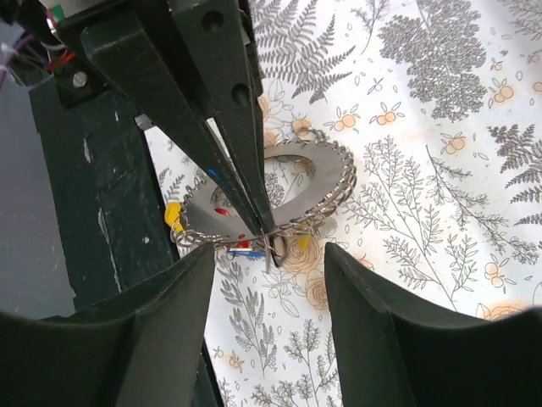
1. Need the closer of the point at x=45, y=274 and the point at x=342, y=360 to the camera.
the point at x=342, y=360
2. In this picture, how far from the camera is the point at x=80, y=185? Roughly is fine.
Depth: 363 millimeters.
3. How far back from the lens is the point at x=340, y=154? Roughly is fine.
I'd estimate 250 millimeters.
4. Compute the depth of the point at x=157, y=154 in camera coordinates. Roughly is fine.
It's 347 millimeters away.
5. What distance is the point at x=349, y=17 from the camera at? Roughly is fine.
Estimated at 327 millimeters.
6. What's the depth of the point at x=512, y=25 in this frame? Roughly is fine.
Estimated at 288 millimeters.
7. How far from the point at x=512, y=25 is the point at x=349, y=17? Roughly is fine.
Close to 142 millimeters.
